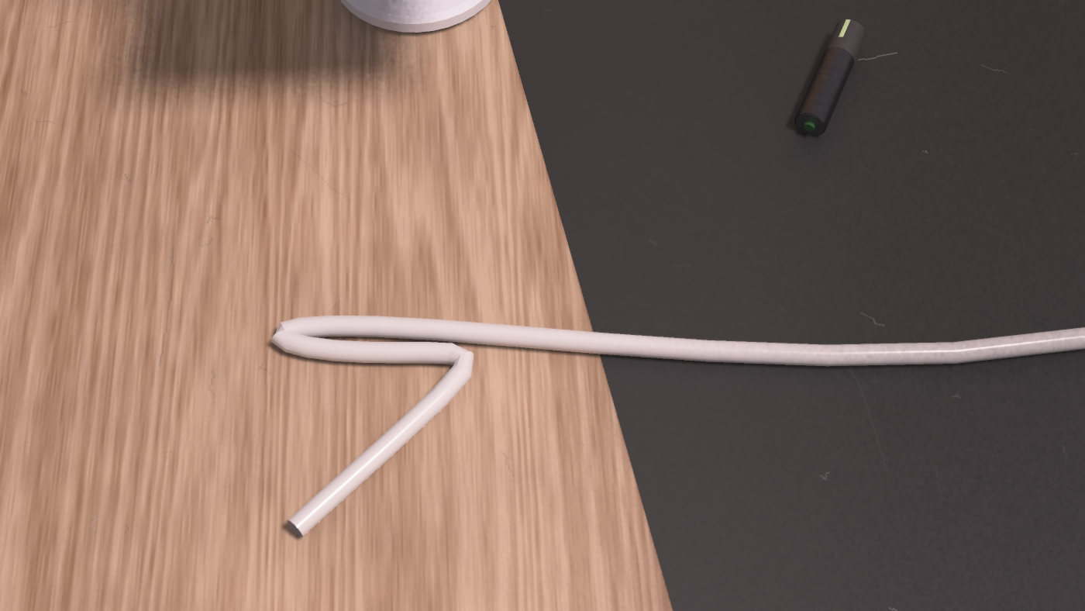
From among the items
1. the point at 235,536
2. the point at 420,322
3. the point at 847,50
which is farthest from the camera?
the point at 847,50

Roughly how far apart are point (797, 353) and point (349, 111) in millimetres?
169

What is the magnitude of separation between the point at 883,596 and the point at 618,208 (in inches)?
5.75

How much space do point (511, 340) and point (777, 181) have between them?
104 mm

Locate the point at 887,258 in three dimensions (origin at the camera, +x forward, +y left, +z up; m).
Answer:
(0.482, -0.105, 0.014)

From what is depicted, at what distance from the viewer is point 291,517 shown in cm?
43.1

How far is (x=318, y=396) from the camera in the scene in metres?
0.458

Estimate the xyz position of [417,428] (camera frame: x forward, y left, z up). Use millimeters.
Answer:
(447, 35, -35)

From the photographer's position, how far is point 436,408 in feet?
1.475

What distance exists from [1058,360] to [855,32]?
0.130 metres

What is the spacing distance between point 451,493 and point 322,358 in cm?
5.7

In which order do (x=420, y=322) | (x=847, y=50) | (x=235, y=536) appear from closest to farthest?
1. (x=235, y=536)
2. (x=420, y=322)
3. (x=847, y=50)

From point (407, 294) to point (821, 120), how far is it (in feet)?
0.468

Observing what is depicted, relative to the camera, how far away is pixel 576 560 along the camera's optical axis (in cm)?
42.9

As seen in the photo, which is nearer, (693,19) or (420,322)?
(420,322)

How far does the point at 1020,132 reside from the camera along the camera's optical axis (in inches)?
19.99

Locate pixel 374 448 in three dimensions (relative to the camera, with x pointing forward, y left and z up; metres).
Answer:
(0.441, 0.047, -0.040)

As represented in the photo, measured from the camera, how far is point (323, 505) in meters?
0.432

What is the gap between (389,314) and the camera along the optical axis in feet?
1.554

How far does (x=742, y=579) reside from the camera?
42.5 centimetres

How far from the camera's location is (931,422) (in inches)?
17.73

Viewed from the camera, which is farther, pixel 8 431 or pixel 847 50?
pixel 847 50
